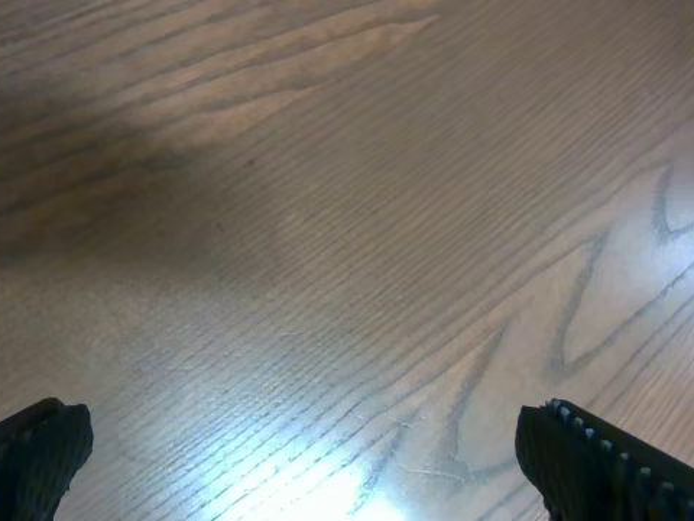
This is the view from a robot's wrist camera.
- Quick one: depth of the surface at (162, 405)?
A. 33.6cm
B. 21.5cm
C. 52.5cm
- B
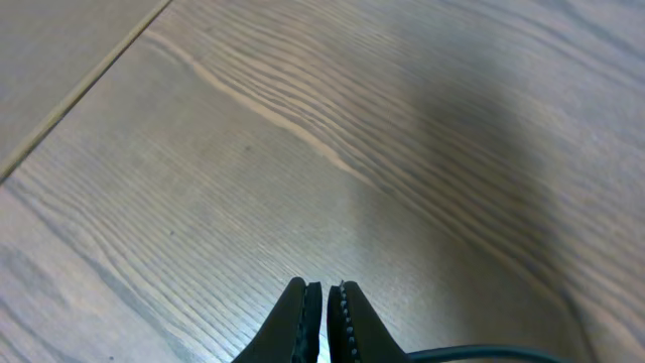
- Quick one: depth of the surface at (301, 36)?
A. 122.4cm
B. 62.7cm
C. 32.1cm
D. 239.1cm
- C
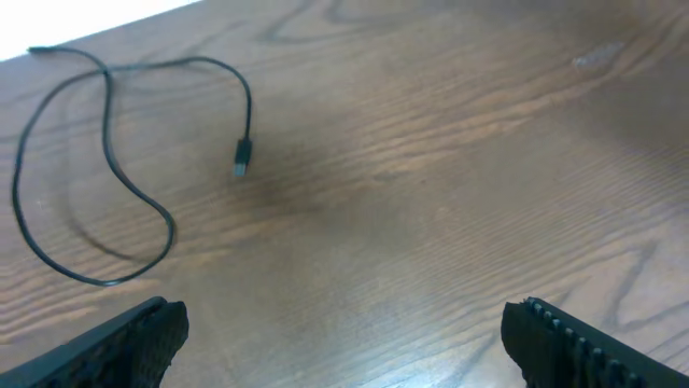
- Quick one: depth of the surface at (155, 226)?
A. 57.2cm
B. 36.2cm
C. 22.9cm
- B
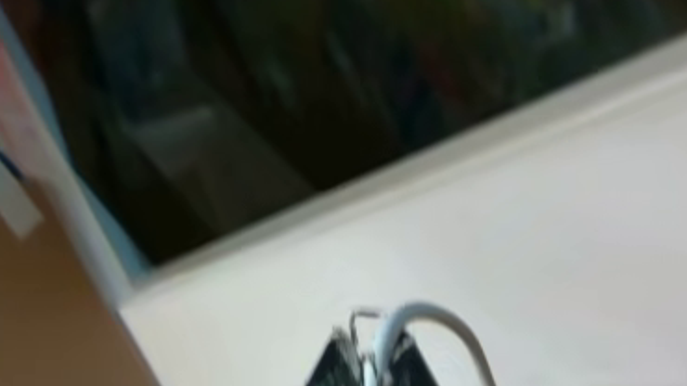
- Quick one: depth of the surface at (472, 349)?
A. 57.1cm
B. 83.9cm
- A
